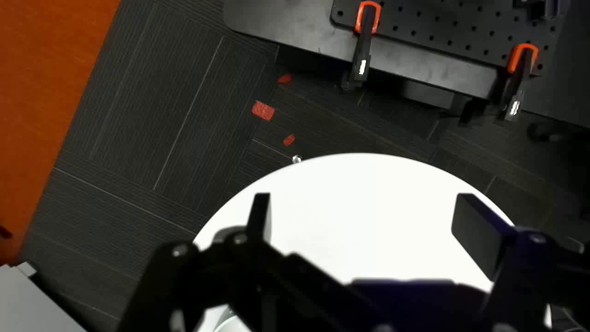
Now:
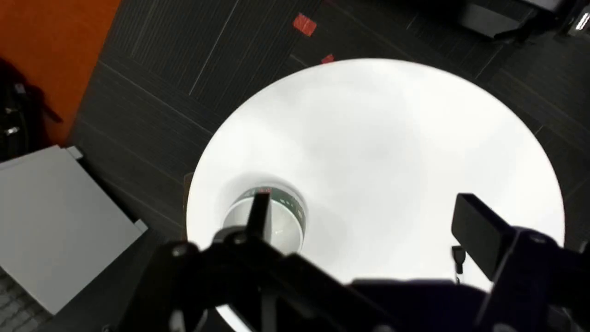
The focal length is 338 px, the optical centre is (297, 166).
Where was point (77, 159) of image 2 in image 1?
[29, 277]
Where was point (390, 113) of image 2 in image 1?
[363, 201]
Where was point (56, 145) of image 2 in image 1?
[5, 265]
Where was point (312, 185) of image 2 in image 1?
hidden
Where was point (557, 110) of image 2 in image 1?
[504, 160]
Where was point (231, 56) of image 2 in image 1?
[193, 148]
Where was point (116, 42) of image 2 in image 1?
[72, 147]
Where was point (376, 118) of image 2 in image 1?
[351, 207]
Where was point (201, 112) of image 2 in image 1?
[167, 205]
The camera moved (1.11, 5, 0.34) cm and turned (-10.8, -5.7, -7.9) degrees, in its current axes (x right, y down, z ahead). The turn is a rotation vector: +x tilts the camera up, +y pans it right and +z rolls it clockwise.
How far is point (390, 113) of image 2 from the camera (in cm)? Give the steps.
Same point in image 1: (363, 201)
Lens distortion: small
With the camera's turn undone = (363, 201) rotated by (10.8, 5.7, 7.9) degrees = (397, 149)
Parallax in y = 149 - 113 = 36 px
Pixels from centre = 149 - 166 = -17 px
Depth = (focal length * move down - pixels from centre * move ahead) / parallax = (338 * 5 - (-17) * 0.34) / 36 = (1690 - (-5.78)) / 36 = 1695.78 / 36 = 47.1 cm
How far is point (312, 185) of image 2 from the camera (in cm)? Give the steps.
Same point in image 1: hidden, so can't triangulate
Depth by eye ≈ 53.3 cm
